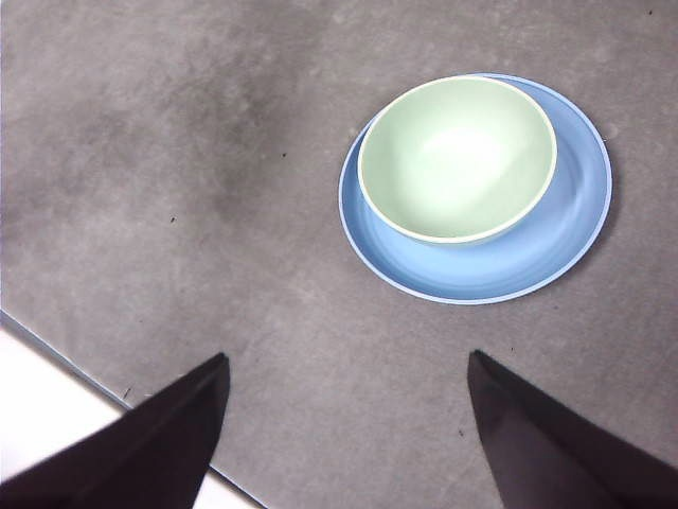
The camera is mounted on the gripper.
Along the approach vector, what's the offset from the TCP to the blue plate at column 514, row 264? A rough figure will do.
23 cm
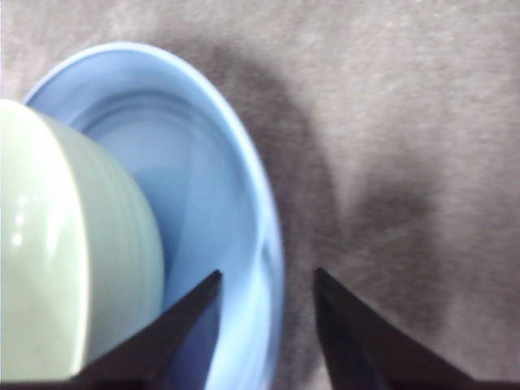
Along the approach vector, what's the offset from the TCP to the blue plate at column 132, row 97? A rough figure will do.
8 cm
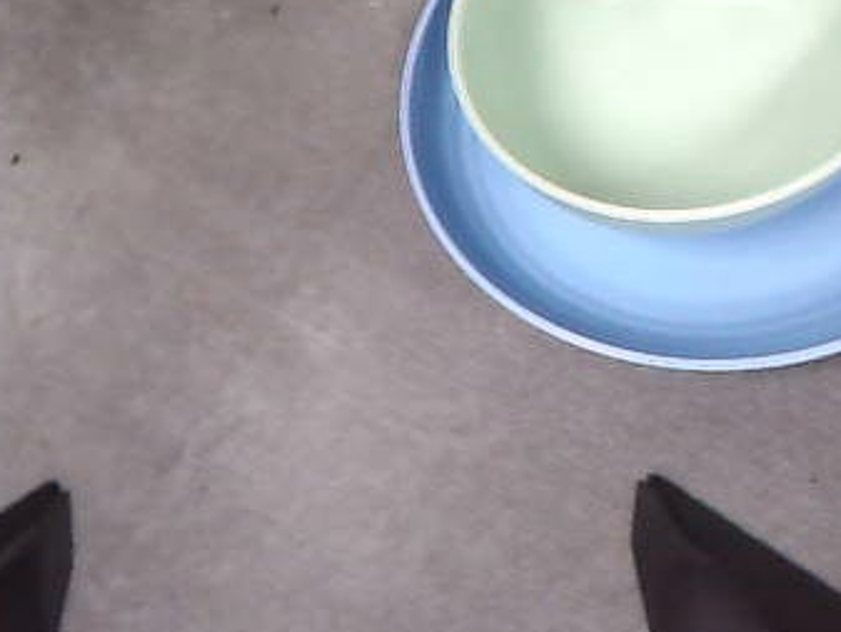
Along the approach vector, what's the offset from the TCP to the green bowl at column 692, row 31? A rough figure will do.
29 cm
